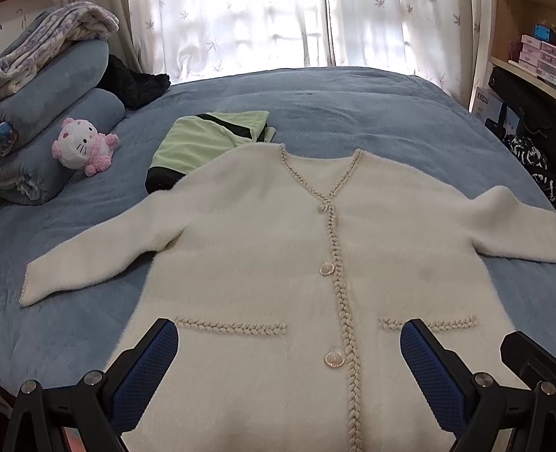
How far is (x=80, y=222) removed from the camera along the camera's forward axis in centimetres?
52.4

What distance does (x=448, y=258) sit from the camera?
35.5 cm

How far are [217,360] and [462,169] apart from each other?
0.66 metres

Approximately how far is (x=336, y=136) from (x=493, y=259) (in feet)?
1.57

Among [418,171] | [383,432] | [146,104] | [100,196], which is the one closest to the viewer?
[383,432]

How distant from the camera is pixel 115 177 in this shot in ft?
2.12

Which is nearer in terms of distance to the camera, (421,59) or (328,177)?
(328,177)

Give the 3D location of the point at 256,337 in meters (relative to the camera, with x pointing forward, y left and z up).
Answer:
(0.295, 0.026, -0.130)

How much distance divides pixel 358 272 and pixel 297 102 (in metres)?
0.67

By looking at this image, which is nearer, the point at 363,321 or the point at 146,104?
the point at 363,321

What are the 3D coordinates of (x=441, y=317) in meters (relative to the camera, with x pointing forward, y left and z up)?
(0.285, -0.211, -0.115)

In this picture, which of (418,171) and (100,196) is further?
(100,196)

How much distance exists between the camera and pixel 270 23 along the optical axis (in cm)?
110.0

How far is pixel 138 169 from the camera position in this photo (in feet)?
2.13

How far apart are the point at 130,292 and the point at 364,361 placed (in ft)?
1.15

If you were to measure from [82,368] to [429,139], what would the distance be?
0.91 meters

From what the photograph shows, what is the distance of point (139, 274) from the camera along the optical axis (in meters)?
0.40

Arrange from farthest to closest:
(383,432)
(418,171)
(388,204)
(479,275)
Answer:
1. (418,171)
2. (388,204)
3. (479,275)
4. (383,432)

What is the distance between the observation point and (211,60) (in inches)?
47.78

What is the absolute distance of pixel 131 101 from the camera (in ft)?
3.35

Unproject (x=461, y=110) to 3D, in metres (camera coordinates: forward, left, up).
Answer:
(0.803, -0.712, 0.472)

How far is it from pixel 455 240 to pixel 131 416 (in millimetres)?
467

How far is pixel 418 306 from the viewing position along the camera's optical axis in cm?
30.4
